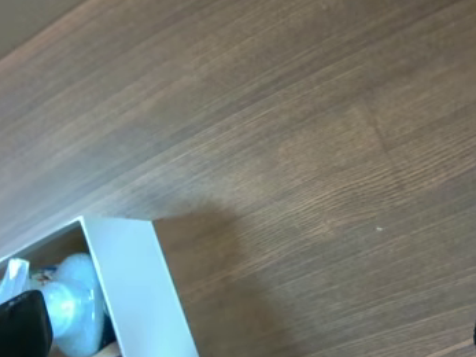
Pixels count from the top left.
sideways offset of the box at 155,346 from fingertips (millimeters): 99 to the left
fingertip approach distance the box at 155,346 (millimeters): 193
